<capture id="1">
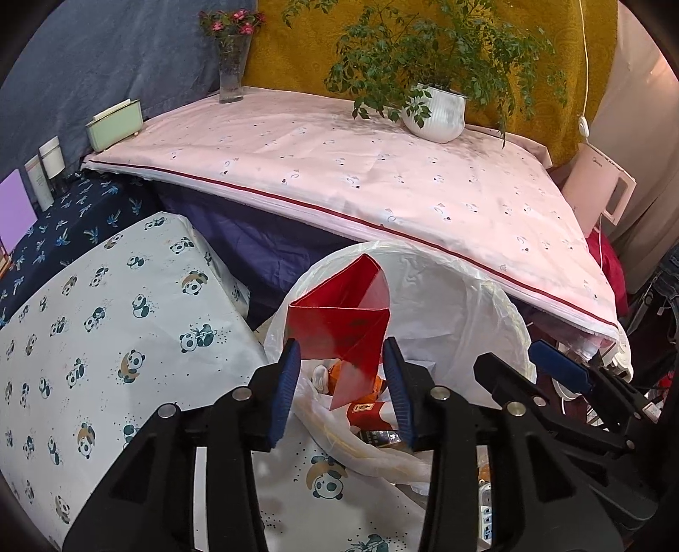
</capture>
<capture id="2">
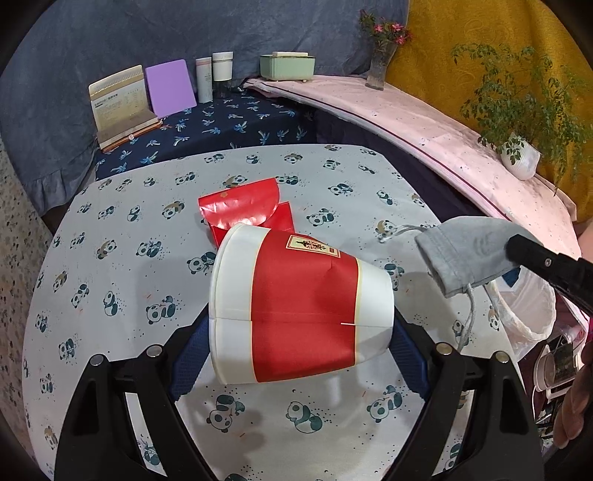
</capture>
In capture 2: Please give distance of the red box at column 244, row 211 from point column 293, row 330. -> approximately 6.4 inches
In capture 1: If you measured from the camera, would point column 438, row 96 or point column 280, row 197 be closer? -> point column 280, row 197
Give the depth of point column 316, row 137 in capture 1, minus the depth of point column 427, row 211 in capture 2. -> 5.6 inches
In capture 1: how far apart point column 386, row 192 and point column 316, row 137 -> approximately 9.6 inches
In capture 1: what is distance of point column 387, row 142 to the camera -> approximately 19.3 inches
